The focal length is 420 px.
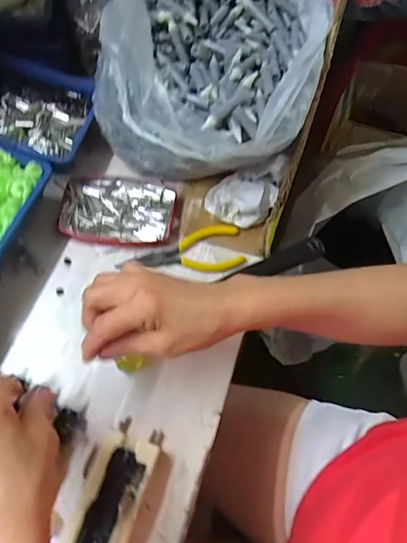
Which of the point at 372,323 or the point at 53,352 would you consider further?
the point at 53,352

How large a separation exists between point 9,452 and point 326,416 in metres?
0.352

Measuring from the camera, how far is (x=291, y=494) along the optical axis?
17.14 inches

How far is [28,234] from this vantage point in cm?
42.9

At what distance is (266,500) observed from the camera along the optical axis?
0.472m

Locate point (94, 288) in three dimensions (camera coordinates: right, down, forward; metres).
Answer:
(-0.083, 0.012, 0.314)

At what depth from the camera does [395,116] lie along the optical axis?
3.569 ft

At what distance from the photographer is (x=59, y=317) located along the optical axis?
1.319 feet

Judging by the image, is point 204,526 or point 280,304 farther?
point 204,526

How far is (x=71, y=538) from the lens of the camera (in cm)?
29.7

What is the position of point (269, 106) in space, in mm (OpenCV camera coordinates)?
(59, -150, 375)

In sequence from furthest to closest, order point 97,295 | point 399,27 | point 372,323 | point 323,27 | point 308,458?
point 399,27 → point 308,458 → point 323,27 → point 372,323 → point 97,295

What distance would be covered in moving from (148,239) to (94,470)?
22.0 cm

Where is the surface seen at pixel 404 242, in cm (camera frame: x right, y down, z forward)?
(31.2, -4.6, 65.1)

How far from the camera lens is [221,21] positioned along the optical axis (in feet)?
1.388

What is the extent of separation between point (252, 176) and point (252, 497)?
1.182ft

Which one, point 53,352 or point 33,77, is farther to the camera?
point 33,77

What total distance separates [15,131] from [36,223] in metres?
0.107

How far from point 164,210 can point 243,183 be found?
9.0 cm

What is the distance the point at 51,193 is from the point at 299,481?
409mm

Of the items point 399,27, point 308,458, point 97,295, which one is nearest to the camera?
point 97,295

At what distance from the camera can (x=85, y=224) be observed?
0.438m

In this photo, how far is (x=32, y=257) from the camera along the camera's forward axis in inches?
16.54
